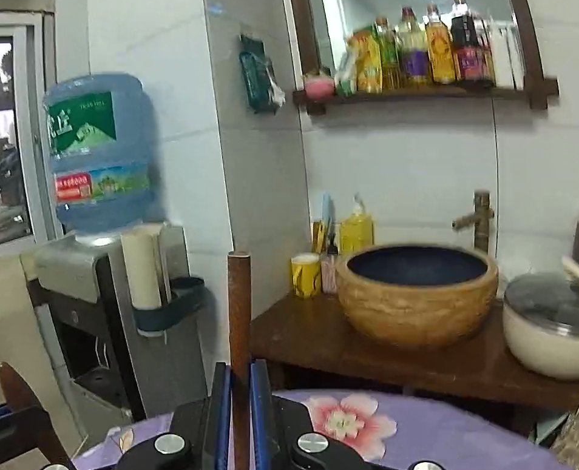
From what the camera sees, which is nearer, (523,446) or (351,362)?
(523,446)

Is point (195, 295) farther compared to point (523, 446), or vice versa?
point (195, 295)

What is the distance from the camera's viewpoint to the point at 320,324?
883 mm

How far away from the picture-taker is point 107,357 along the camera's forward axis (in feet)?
2.640

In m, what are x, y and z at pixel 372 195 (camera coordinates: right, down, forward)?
(0.249, -0.121, 1.102)

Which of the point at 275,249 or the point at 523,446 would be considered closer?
the point at 523,446

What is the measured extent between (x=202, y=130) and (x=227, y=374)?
81.0cm

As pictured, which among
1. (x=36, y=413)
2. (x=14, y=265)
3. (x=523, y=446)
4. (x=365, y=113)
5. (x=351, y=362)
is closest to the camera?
(x=36, y=413)

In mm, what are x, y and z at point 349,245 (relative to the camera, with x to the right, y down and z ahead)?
(174, 30, 1080)

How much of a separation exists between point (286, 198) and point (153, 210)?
377mm

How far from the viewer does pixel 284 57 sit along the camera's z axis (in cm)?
107.1

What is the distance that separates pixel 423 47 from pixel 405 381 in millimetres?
804

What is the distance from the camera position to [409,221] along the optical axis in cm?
106.1

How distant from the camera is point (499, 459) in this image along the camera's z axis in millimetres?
379

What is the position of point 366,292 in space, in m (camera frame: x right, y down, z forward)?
(0.153, 0.110, 0.714)

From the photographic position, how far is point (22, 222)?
889mm

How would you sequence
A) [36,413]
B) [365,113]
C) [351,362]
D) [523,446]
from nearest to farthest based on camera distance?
[36,413] → [523,446] → [351,362] → [365,113]

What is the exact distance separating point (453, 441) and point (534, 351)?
24.5 centimetres

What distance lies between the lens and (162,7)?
81.1 cm

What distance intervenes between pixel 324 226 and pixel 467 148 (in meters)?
0.490

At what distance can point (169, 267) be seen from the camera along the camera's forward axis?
90.0 cm

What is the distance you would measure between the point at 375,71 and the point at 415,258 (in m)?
0.511

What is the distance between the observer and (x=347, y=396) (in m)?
0.580
